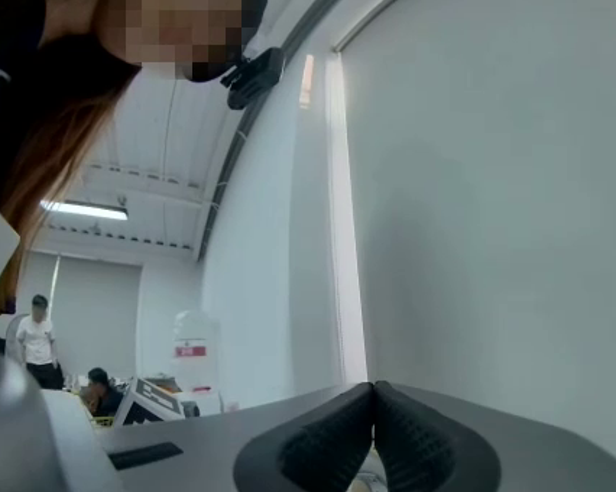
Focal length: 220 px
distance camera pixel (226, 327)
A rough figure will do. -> 44 inches or so.
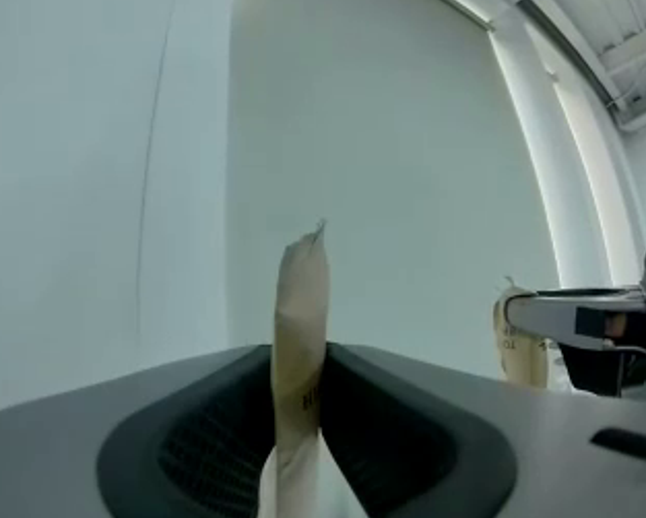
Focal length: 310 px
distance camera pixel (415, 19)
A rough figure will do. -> 41 inches or so.
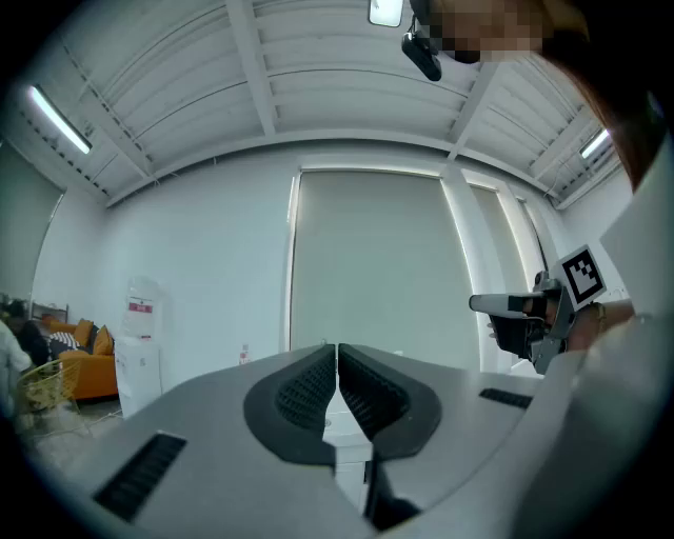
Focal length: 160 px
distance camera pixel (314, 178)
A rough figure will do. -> 60 inches or so.
